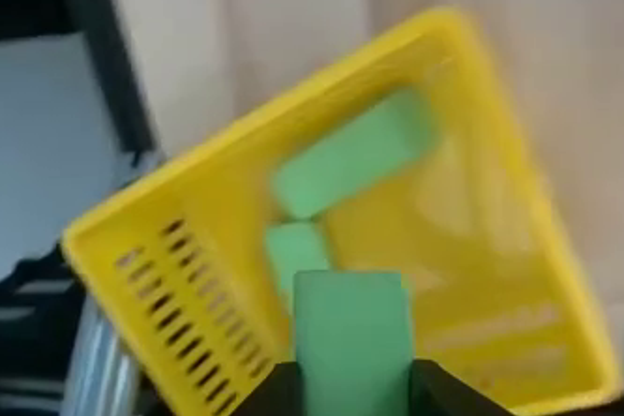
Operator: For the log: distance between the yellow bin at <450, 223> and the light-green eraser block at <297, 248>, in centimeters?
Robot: 5.7 cm
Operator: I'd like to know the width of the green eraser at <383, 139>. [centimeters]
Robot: 2.1 cm
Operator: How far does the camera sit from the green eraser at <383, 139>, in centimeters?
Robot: 20.0 cm
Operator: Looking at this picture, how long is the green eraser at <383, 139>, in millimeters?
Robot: 62 mm
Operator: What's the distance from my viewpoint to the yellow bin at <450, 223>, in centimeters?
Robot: 21.5 cm
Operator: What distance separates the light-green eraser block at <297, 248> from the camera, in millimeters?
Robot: 232 mm
